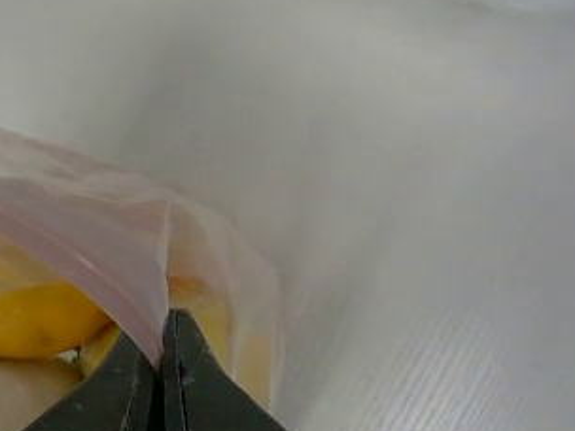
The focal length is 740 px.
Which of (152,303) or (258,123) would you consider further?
(258,123)

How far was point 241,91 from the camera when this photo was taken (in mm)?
417

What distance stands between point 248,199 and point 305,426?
0.412 feet

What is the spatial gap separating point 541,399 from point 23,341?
0.865ft

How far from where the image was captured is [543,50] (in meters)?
0.418

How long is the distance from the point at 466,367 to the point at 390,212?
3.53 inches

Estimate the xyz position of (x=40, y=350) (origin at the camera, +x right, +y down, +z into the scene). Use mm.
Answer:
(-103, 57, 298)

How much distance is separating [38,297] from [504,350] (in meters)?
0.242

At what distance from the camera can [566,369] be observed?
401mm

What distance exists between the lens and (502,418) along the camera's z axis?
39.9 cm

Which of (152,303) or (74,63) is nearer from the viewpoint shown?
(152,303)

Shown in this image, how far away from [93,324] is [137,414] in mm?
225

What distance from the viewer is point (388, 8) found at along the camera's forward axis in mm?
421

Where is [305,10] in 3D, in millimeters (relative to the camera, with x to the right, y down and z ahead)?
(9, -115, 422)

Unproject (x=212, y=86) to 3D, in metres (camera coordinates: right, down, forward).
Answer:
(-0.043, -0.073, 0.418)

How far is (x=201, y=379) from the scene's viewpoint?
10.5 centimetres

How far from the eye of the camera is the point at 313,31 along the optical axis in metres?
0.420

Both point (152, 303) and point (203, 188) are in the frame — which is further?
point (203, 188)

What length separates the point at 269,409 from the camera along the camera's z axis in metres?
0.385

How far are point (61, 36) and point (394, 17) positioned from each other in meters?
0.190

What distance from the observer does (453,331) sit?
403 mm
